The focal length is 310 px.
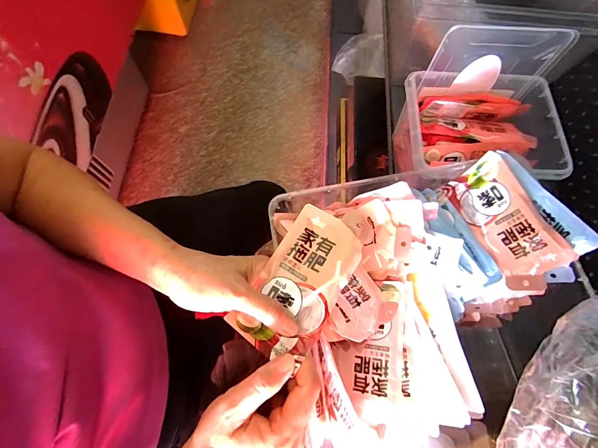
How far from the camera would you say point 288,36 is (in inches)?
51.24

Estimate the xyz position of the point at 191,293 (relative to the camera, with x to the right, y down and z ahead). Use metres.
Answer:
(-0.088, 0.057, 0.256)

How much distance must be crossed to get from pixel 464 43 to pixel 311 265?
1.113ft

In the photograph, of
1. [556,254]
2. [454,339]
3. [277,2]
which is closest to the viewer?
[556,254]

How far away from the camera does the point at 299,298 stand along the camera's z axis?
268 millimetres

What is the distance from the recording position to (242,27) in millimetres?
1303

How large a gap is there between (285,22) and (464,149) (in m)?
1.24

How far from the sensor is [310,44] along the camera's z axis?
1277 millimetres

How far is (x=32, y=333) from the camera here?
0.23 meters

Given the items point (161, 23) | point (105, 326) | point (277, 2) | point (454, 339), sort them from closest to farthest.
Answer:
point (105, 326)
point (454, 339)
point (161, 23)
point (277, 2)

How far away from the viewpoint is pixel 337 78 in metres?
1.01

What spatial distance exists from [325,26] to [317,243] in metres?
1.30

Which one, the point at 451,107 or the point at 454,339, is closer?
the point at 454,339

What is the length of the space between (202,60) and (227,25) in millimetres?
216

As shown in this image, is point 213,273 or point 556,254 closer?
point 213,273

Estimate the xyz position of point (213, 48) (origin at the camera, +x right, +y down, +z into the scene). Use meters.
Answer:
(-0.348, -0.712, 1.268)

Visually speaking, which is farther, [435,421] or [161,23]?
[161,23]

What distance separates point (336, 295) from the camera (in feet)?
0.88

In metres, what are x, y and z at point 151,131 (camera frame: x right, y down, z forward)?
(-0.531, -0.336, 1.130)

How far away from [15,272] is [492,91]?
584 millimetres

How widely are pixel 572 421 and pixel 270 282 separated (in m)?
0.23

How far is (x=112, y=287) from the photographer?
307 millimetres

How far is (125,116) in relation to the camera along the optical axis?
3.728ft
